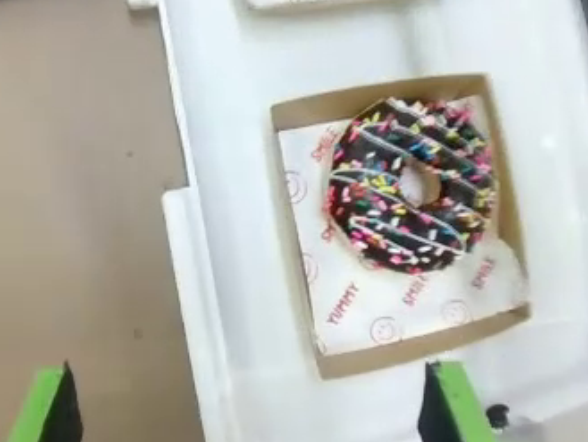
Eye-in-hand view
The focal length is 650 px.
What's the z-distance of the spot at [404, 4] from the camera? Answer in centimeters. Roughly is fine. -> The spot at [404, 4] sits about 34 cm away.
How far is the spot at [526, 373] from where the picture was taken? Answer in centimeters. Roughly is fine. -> Close to 34 cm.
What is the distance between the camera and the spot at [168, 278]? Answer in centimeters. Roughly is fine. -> About 33 cm.
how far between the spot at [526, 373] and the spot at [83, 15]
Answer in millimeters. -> Looks like 308 mm.
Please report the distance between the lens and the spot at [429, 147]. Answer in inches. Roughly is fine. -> The depth is 12 in.
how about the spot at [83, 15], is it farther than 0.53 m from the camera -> no
